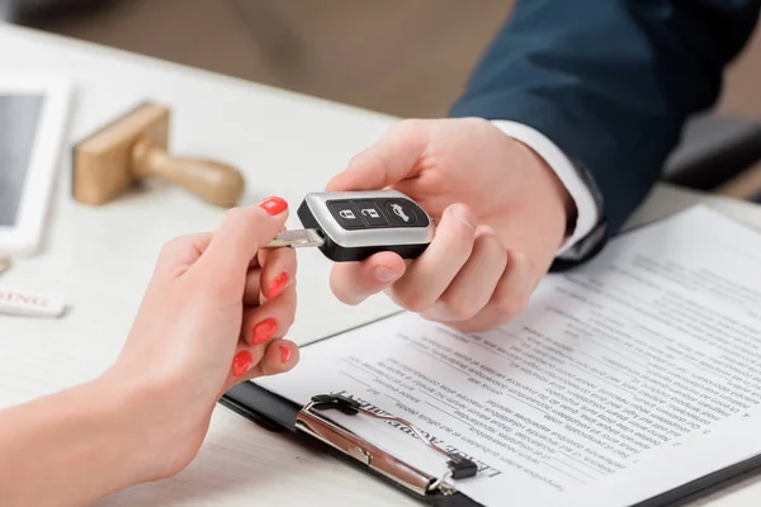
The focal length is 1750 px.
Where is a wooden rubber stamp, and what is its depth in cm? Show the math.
Position in the image: (146, 161)
Edges: (74, 151), (242, 178)
Apparent size = √((242 - 74)² + (178 - 151)²) = 170 px
Physical size ≈ 9.9 cm
Depth = focal length · physical size / apparent size = 1750 · 9.9 / 170 = 101.9 cm
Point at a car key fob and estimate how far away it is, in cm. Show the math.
Position in the image: (360, 226)
Edges: (278, 235), (434, 226)
Apparent size = √((434 - 278)² + (235 - 226)²) = 156 px
Physical size ≈ 7.2 cm
Depth = focal length · physical size / apparent size = 1750 · 7.2 / 156 = 80.8 cm
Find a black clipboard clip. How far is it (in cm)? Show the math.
Position in the image: (376, 454)
Edges: (301, 410), (474, 475)
Apparent size = √((474 - 301)² + (475 - 410)²) = 185 px
Physical size ≈ 8.3 cm
Depth = focal length · physical size / apparent size = 1750 · 8.3 / 185 = 78.5 cm
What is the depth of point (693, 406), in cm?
82.5
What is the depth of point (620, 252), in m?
0.986
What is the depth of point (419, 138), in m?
0.900
